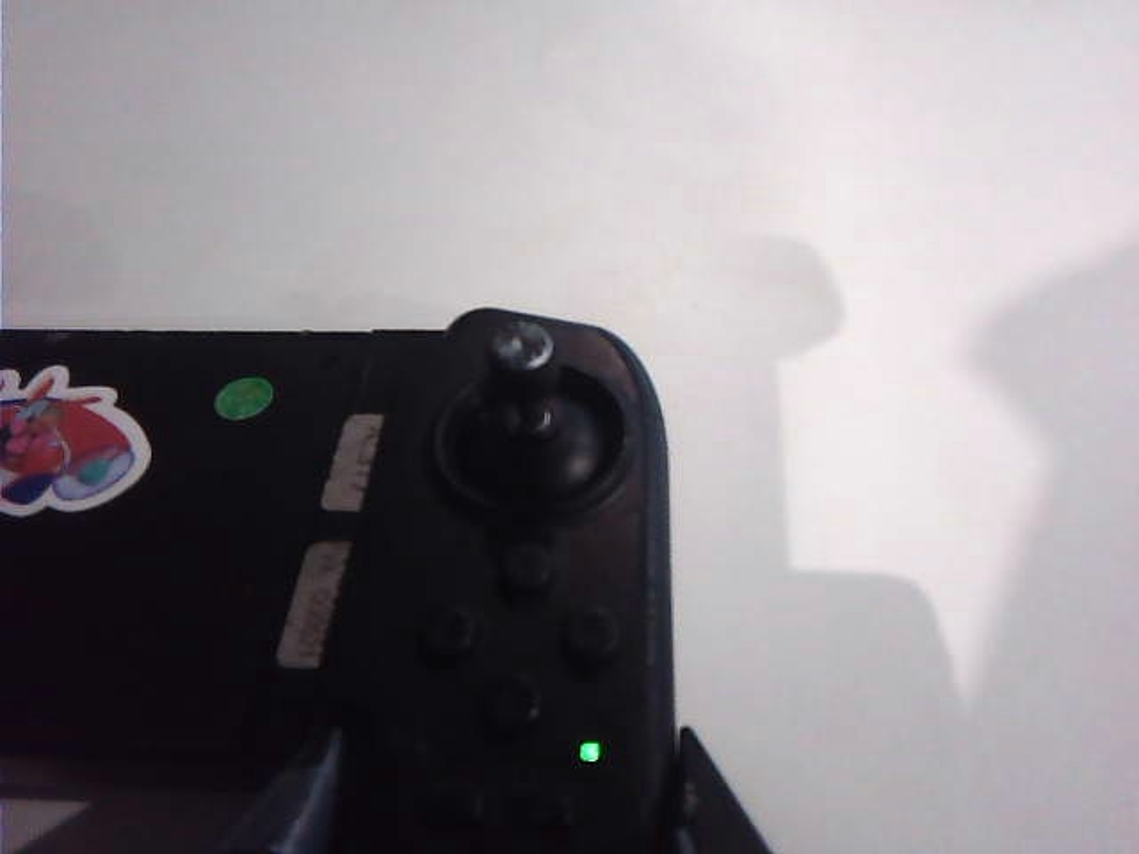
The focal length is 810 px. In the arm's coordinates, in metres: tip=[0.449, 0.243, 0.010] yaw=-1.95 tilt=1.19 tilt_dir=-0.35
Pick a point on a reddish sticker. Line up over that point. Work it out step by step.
Reddish sticker: pixel (73, 452)
Where the gripper would land: (504, 739)
Offset right in the image ≈ -0.079 m
Offset up in the image ≈ 0.049 m
Image right, in the arm's axes = (cos(yaw), sin(yaw)) = (cos(-1.95), sin(-1.95)) = (-0.370, -0.929)
Image up, in the arm's axes = (-sin(yaw), cos(yaw)) = (0.929, -0.370)
Move = offset right × image right + offset up × image up = -0.079 × (-0.370, -0.929) + 0.049 × (0.929, -0.370) = (0.075, 0.055) m
New position = tip + move = (0.449, 0.243) + (0.075, 0.055) = (0.524, 0.298) m
Distance to move = √(0.075² + 0.055²) = 0.093 m
Lined up already (within 0.02 m)? 0.093 ≥ 0.02, so no
